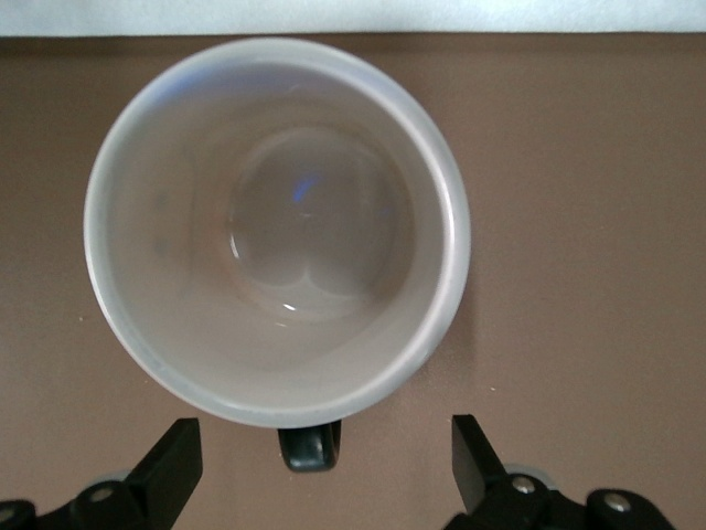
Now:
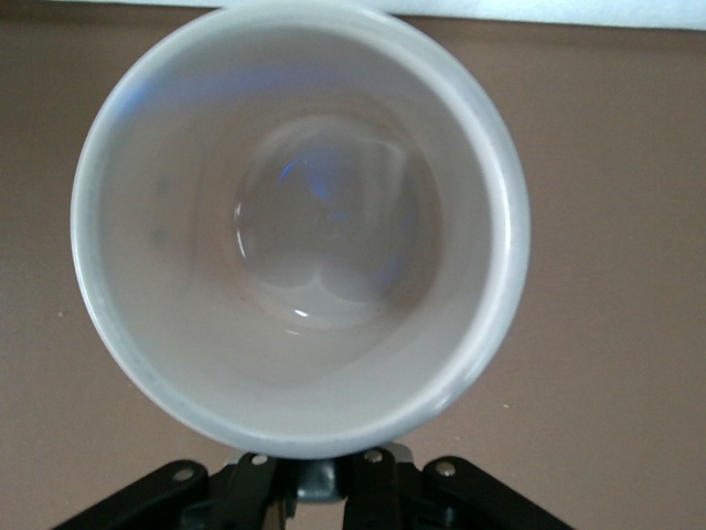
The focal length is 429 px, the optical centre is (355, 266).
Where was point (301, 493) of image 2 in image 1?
[293, 463]
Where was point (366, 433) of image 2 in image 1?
[341, 404]
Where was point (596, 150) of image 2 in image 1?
[559, 146]
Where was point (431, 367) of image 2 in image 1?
[397, 346]
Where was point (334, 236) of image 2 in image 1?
[322, 237]
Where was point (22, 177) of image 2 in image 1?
[39, 196]
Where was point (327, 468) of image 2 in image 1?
[315, 439]
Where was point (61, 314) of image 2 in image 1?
[78, 318]
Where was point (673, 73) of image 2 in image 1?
[627, 71]
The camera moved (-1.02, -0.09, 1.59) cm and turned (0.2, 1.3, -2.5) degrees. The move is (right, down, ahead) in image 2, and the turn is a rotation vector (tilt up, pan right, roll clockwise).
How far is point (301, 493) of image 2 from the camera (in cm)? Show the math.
Match in image 1: (293, 463)
Lens distortion: small
With the camera's turn undone = (293, 463) rotated by (-0.2, -1.3, 2.5) degrees = (274, 462)
Parallax in y = 462 - 493 = -31 px
Pixels from centre = 462 - 266 = 196 px
Depth = (focal length * move down - pixels from centre * move ahead) / parallax = (429 * (-0.09) - 196 * 1.59) / (-31) = (-38.61 - 311.64) / (-31) = -350.25 / (-31) = 11.3 cm
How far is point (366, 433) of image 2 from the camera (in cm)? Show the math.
Match in image 1: (341, 404)
Lens distortion: small
With the camera's turn undone = (341, 404) rotated by (-0.2, -1.3, 2.5) degrees = (325, 405)
Parallax in x = 325 - 366 = -41 px
Pixels from centre = 325 - 355 = -30 px
Depth = (focal length * move right - pixels from centre * move ahead) / parallax = (429 * (-1.02) - (-30) * 1.59) / (-41) = (-437.58 - (-47.7)) / (-41) = -389.88 / (-41) = 9.5 cm
